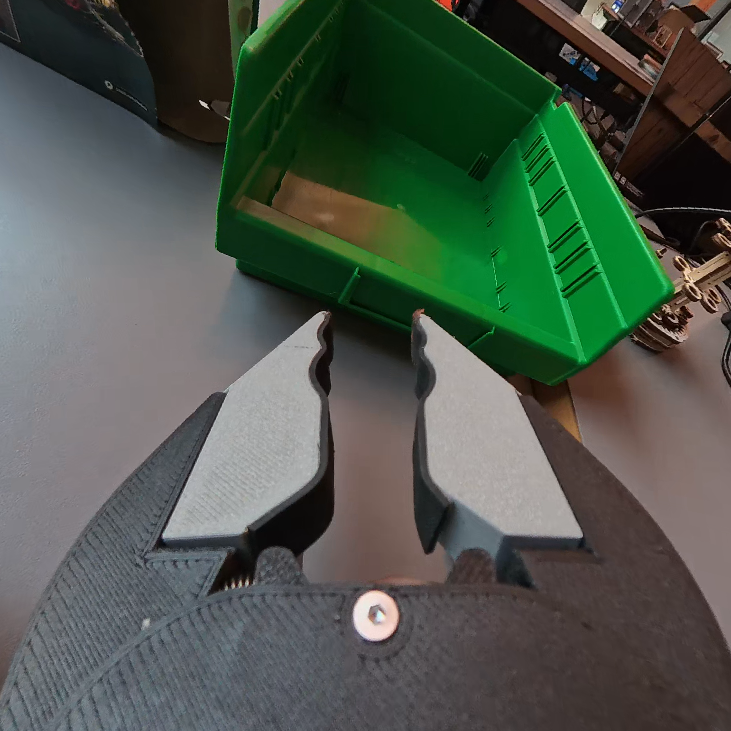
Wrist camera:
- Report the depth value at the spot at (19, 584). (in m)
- 0.116 meters
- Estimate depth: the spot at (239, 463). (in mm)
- 77 millimeters
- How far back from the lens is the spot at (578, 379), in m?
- 0.246 meters
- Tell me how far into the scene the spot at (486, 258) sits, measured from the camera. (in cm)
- 32.6 centimeters
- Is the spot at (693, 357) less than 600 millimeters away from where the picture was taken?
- yep
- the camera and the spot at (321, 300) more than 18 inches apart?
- nope
